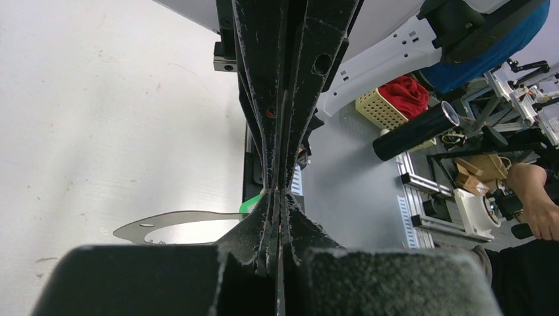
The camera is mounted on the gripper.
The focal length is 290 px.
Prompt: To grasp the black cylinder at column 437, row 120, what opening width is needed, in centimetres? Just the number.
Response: 6

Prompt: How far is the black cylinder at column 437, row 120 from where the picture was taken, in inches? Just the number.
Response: 27

